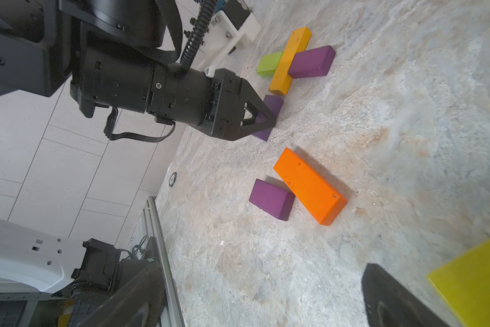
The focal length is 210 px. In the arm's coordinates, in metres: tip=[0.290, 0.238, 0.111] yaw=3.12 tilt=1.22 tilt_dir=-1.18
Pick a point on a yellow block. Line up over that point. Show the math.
Yellow block: pixel (299, 40)
Spot straight below the gripper: (362, 282)
Gap right in the picture ~ -0.010 m
Gap up in the picture ~ 0.278 m
Picture right, in the arm's axes = (cos(yaw), sin(yaw)) = (cos(3.12), sin(3.12)) = (-1.000, 0.022)
Picture up, in the arm's axes = (-sin(yaw), cos(yaw)) = (-0.022, -1.000)
Move = gap right * picture right + gap up * picture up = -0.010 * (-1.000, 0.022) + 0.278 * (-0.022, -1.000) = (0.004, -0.278) m
Target = tip + move = (0.290, 0.238) + (0.004, -0.278) = (0.294, -0.040) m
Distance to move = sqrt(0.004**2 + (-0.278)**2) = 0.278 m
Lined up before moving (within 0.02 m)? 0.278 >= 0.02, so no
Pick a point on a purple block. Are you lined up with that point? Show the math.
Purple block: pixel (313, 62)
Spot straight below the gripper: (362, 282)
Gap right in the picture ~ 0.004 m
Gap up in the picture ~ 0.218 m
Picture right, in the arm's axes = (cos(yaw), sin(yaw)) = (cos(3.12), sin(3.12)) = (-1.000, 0.022)
Picture up, in the arm's axes = (-sin(yaw), cos(yaw)) = (-0.022, -1.000)
Move = gap right * picture right + gap up * picture up = 0.004 * (-1.000, 0.022) + 0.218 * (-0.022, -1.000) = (-0.009, -0.218) m
Target = tip + move = (0.290, 0.238) + (-0.009, -0.218) = (0.281, 0.020) m
Distance to move = sqrt((-0.009)**2 + (-0.218)**2) = 0.218 m
Lined up (within 0.02 m)? 0.218 >= 0.02, so no
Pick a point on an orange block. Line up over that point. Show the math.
Orange block: pixel (321, 199)
Spot straight below the gripper: (362, 282)
Gap right in the picture ~ -0.015 m
Gap up in the picture ~ 0.060 m
Picture right, in the arm's axes = (cos(yaw), sin(yaw)) = (cos(3.12), sin(3.12)) = (-1.000, 0.022)
Picture up, in the arm's axes = (-sin(yaw), cos(yaw)) = (-0.022, -1.000)
Move = gap right * picture right + gap up * picture up = -0.015 * (-1.000, 0.022) + 0.060 * (-0.022, -1.000) = (0.014, -0.060) m
Target = tip + move = (0.290, 0.238) + (0.014, -0.060) = (0.304, 0.178) m
Distance to move = sqrt(0.014**2 + (-0.060)**2) = 0.062 m
Lined up before moving (within 0.02 m)? 0.062 >= 0.02, so no
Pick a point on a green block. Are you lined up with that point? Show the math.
Green block: pixel (270, 60)
Spot straight below the gripper: (362, 282)
Gap right in the picture ~ -0.068 m
Gap up in the picture ~ 0.297 m
Picture right, in the arm's axes = (cos(yaw), sin(yaw)) = (cos(3.12), sin(3.12)) = (-1.000, 0.022)
Picture up, in the arm's axes = (-sin(yaw), cos(yaw)) = (-0.022, -1.000)
Move = gap right * picture right + gap up * picture up = -0.068 * (-1.000, 0.022) + 0.297 * (-0.022, -1.000) = (0.061, -0.298) m
Target = tip + move = (0.290, 0.238) + (0.061, -0.298) = (0.351, -0.060) m
Distance to move = sqrt(0.061**2 + (-0.298)**2) = 0.304 m
Lined up (within 0.02 m)? 0.304 >= 0.02, so no
